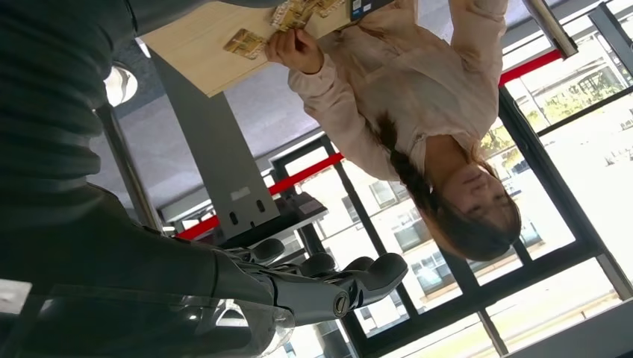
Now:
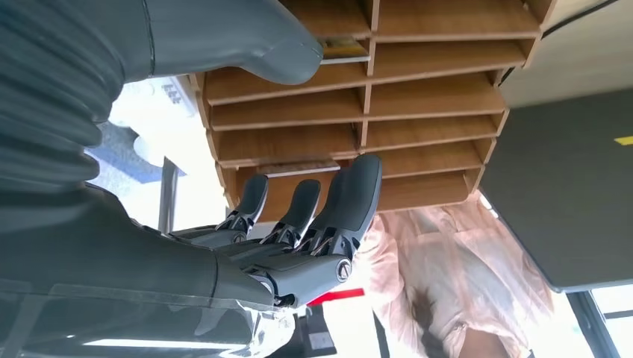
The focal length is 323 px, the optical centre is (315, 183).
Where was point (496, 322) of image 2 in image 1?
[448, 124]
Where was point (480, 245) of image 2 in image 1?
[422, 62]
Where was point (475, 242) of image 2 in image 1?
[416, 60]
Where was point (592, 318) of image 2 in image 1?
[527, 140]
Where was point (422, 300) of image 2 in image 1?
[384, 129]
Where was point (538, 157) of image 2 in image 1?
out of view
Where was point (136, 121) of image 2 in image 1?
out of view
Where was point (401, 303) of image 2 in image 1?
[367, 136]
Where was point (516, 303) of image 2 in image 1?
[462, 102]
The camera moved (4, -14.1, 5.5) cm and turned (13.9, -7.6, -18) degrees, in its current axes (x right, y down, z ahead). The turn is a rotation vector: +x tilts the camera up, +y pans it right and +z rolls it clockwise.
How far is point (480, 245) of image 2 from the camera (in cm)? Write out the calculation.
Same point in image 1: (422, 62)
Lens distortion: small
Without the rotation = (422, 62) rotated by (-13.9, 7.6, 18) degrees = (486, 185)
Parallax in y = 185 - 245 = -60 px
Pixels from centre = 185 - 183 = 2 px
Depth = (focal length * move down - pixels from centre * move ahead) / parallax = (323 * (-14.1) - 2 * 5.5) / (-60) = (-4554.3 - 11) / (-60) = -4565.3 / (-60) = 76.1 cm
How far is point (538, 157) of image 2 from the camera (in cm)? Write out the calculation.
Same point in image 1: out of view, so can't triangulate
Depth by eye: about 30.4 cm
